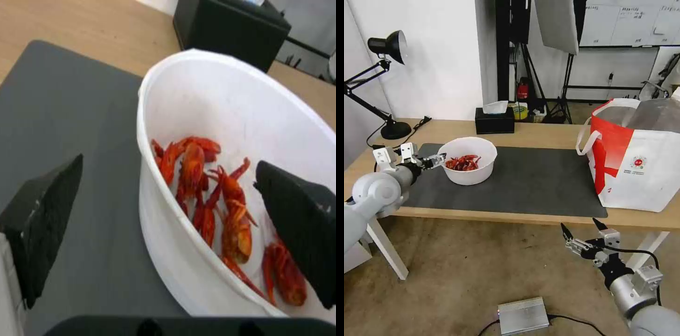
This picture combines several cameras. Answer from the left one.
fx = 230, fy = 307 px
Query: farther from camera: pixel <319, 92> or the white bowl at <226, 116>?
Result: pixel <319, 92>
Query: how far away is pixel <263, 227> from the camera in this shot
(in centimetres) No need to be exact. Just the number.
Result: 27
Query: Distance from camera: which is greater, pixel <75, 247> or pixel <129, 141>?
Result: pixel <129, 141>
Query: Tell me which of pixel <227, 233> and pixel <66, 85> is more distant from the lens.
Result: pixel <66, 85>
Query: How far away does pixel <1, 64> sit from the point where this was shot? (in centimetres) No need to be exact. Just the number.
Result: 28
